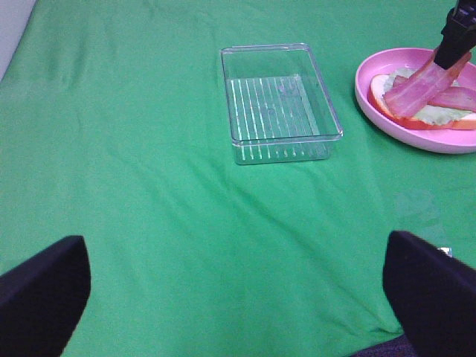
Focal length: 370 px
side-to-side offset of the plate near (x=381, y=119) from fingertips
Answer:
0.193 meters to the right
How far in front of the end effector tip, along its axis, is the plate near (x=381, y=119)?
Answer:
approximately 0.363 meters
